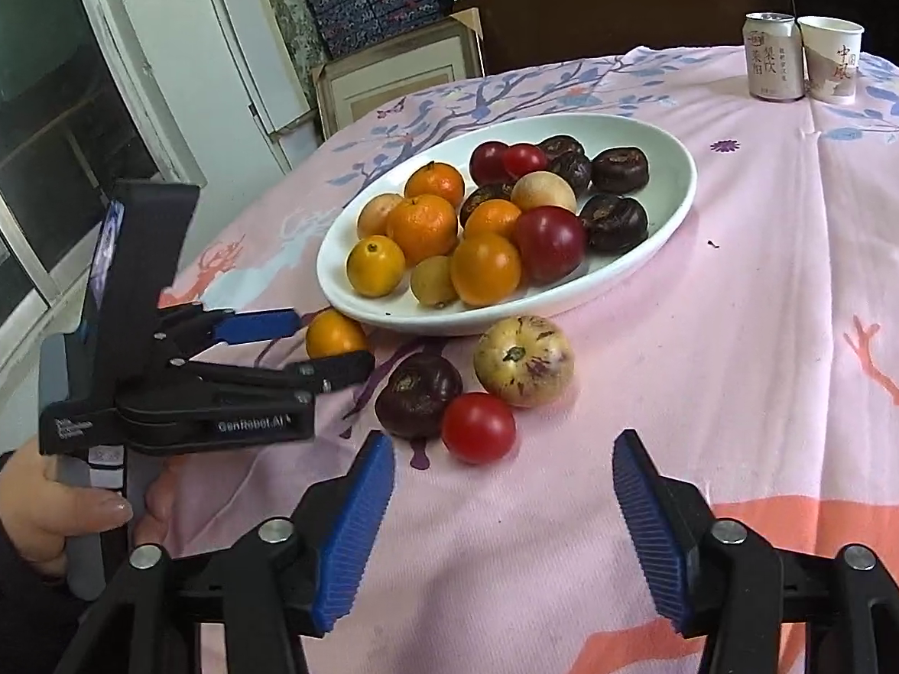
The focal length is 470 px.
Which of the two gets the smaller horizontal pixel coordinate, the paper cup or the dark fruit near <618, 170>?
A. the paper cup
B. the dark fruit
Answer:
B
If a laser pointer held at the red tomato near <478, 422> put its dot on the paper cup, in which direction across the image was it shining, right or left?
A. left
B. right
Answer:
B
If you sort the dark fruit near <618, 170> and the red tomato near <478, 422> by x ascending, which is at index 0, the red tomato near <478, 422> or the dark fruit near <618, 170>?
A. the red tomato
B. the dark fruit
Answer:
A
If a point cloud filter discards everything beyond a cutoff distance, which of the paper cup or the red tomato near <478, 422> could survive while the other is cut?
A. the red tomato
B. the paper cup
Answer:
A
